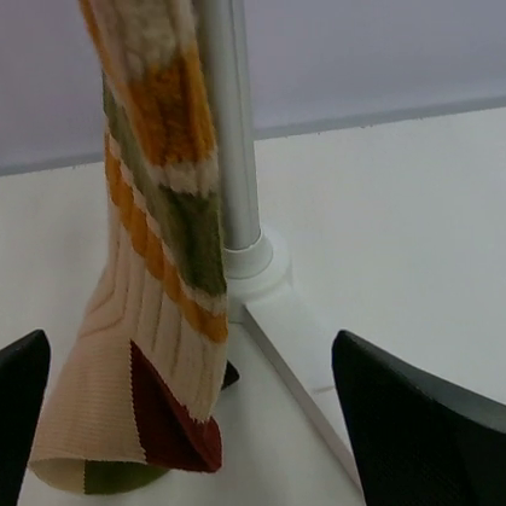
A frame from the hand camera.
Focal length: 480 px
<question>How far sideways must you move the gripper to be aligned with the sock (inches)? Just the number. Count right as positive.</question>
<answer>-0.9</answer>
